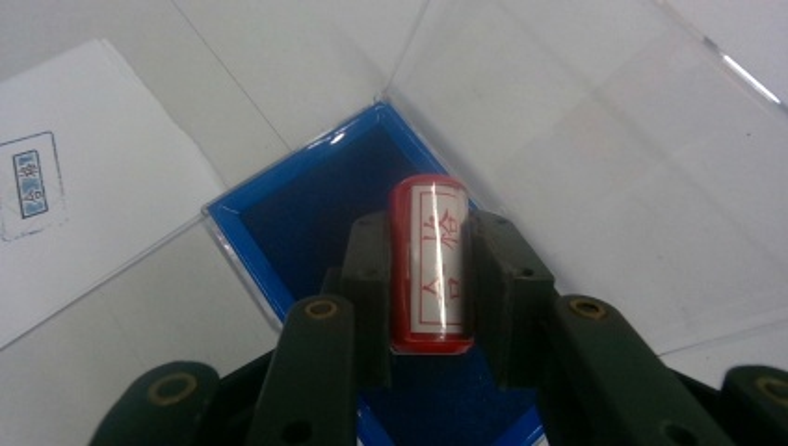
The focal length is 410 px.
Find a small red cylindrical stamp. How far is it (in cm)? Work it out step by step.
Pixel: (428, 199)
Edge pixels: (428, 175), (432, 353)
Span in the image = √((432 − 428)² + (353 − 175)²) = 178 px
Actual span ≈ 4.0 cm
Depth = focal length × actual span ÷ span in the image = 410 × 4.0 ÷ 178 = 9.2 cm
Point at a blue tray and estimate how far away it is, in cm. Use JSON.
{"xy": [285, 216], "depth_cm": 15.0}
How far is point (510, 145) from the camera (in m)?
0.183
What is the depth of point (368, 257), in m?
0.084
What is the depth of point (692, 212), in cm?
17.9
